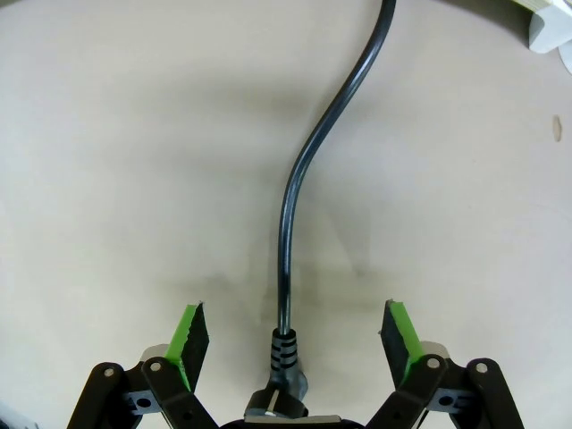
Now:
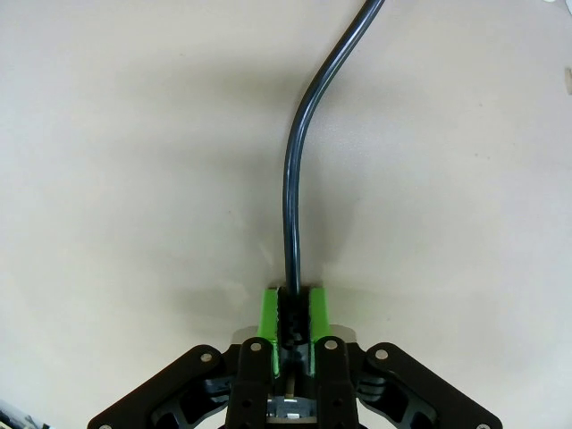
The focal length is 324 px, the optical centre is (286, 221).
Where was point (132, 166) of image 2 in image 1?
[159, 212]
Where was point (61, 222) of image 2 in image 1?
[90, 256]
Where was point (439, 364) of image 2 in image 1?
hidden
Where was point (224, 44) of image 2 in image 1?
[242, 107]
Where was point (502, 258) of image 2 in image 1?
[486, 293]
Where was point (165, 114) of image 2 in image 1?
[189, 168]
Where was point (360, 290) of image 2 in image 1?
[357, 321]
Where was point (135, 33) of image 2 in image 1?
[160, 91]
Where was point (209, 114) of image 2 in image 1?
[228, 171]
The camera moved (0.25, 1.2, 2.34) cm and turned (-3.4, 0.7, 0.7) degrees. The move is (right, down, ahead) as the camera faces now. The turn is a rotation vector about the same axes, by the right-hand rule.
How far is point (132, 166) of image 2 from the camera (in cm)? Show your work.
Same point in image 1: (159, 212)
Lens distortion: too large to triangulate
Depth by eye ≈ 13.8 cm
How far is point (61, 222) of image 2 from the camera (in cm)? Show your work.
Same point in image 1: (90, 256)
Lens distortion: too large to triangulate
Depth by eye ≈ 14.8 cm
